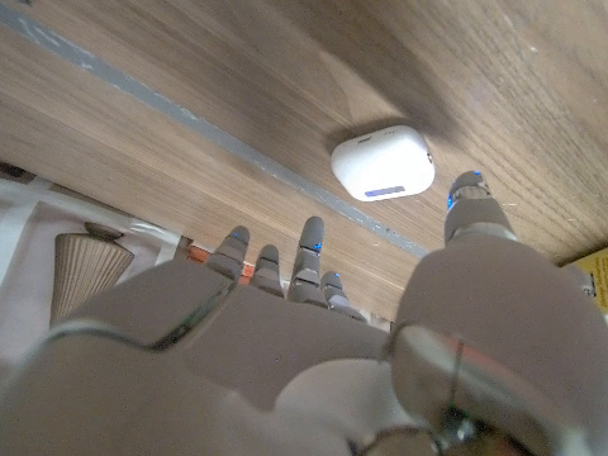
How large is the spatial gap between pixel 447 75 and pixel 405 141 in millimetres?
34

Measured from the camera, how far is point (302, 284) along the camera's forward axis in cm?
15.7

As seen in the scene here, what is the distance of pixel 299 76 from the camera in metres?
0.150

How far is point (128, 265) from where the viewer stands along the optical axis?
400 mm

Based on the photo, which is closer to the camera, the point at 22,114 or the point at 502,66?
the point at 502,66

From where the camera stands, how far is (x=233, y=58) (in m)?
0.156

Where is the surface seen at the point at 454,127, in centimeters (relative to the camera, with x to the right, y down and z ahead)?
(8.0, -5.0, 14.2)

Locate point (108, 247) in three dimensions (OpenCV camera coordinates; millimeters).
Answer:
(-242, 24, 394)

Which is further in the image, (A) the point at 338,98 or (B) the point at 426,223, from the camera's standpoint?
(B) the point at 426,223

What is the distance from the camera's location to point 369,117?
0.156 m

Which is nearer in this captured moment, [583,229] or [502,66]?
[502,66]

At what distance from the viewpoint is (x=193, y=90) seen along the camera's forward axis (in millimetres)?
185

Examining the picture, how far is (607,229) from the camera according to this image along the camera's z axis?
0.165 metres

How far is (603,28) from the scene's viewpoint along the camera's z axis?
3.48 inches

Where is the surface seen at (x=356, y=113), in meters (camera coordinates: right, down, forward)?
(0.030, -0.059, 0.157)

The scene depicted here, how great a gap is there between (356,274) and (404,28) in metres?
0.298

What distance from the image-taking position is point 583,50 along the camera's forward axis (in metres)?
0.096

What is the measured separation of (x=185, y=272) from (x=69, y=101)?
0.232 meters

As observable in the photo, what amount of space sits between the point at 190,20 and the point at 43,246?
355 mm

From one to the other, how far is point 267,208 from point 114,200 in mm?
226

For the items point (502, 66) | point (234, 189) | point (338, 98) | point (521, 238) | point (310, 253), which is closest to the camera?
point (502, 66)

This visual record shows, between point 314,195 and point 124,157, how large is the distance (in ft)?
0.591

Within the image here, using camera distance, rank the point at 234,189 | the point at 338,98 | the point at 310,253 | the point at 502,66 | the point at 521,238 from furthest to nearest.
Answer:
the point at 234,189, the point at 521,238, the point at 310,253, the point at 338,98, the point at 502,66
